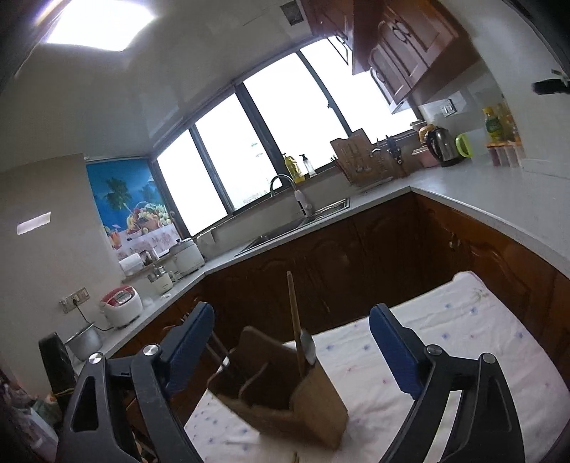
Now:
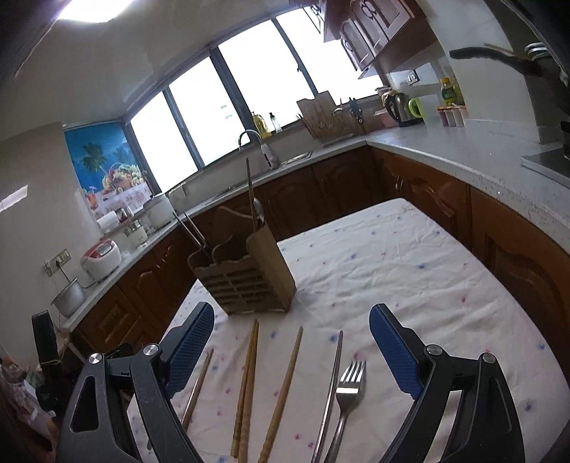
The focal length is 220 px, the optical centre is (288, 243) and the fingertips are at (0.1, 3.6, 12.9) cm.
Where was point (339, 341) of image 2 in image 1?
out of view
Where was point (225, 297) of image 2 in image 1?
[254, 421]
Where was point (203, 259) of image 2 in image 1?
[226, 384]
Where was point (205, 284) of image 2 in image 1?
[228, 406]
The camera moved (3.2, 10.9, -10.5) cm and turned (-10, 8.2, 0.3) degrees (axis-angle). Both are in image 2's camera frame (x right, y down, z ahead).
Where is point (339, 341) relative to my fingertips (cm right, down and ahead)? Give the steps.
Match in image 1: out of view, so can't triangulate
Depth: about 23.5 cm
Right of the camera: about 6.0 cm
Down from the camera: about 11.5 cm
From the fingertips = (right, down, depth) - fingertips = (6.0, 11.5, 23.5) - (0.1, 3.6, 12.9) = (5.9, 7.9, 10.6) cm
Between the fingers? no
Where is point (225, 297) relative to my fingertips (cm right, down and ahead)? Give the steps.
Match in image 1: (254, 421)
Lens distortion: too large to triangulate
Depth: about 34.8 cm
Right of the camera: about -10.5 cm
Down from the camera: about 8.9 cm
From the fingertips = (right, down, depth) - fingertips = (-10.5, 8.9, 34.8) - (0.1, 3.6, 12.9) = (-10.6, 5.3, 21.9) cm
Between the fingers? no
